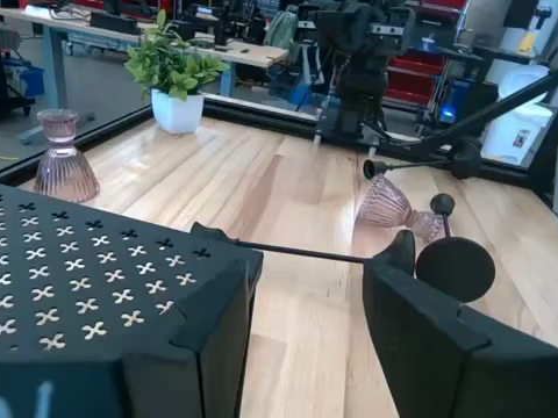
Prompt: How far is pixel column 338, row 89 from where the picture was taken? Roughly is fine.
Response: 70 centimeters

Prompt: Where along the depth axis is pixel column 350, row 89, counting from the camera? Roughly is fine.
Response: 69 centimeters

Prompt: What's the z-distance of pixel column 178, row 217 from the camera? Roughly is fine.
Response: 43 centimeters

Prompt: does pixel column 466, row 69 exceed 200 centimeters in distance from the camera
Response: yep

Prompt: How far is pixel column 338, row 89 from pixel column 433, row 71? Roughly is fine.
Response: 421 centimeters

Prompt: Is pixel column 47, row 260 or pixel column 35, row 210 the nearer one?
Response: pixel column 47, row 260

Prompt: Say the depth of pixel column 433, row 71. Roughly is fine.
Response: 432 centimeters

